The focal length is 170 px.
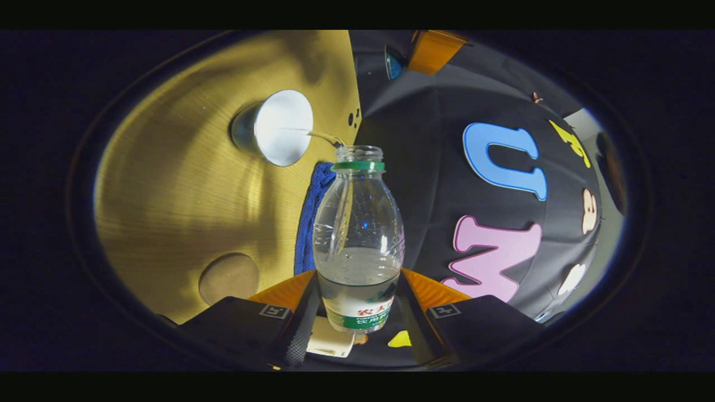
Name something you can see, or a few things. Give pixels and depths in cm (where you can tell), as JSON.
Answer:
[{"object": "cup", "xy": [276, 131]}, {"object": "bench", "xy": [167, 195]}, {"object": "tilted bottle", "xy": [358, 245], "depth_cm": 10.1}]

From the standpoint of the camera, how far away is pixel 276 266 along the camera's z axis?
224 mm

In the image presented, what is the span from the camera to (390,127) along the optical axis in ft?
1.794

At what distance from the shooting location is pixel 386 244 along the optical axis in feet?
0.341

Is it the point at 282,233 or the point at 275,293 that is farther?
the point at 282,233

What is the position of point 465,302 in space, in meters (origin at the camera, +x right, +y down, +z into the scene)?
(0.062, 0.058, 0.067)

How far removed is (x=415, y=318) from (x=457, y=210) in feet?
1.544

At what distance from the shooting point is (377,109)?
52.3cm

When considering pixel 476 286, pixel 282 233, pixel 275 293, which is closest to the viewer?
pixel 275 293

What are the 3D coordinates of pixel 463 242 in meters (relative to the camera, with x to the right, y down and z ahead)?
(0.314, 0.093, 0.424)

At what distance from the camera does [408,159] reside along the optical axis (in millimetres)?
532

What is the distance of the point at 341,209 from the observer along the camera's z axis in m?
0.102

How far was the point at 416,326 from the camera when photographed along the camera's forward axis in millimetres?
67

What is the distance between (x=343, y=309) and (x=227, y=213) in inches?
5.49

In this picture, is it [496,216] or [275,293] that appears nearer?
[275,293]

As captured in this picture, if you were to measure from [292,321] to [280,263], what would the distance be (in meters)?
0.196

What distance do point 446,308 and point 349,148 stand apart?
12.4 cm

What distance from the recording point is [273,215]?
20.4cm
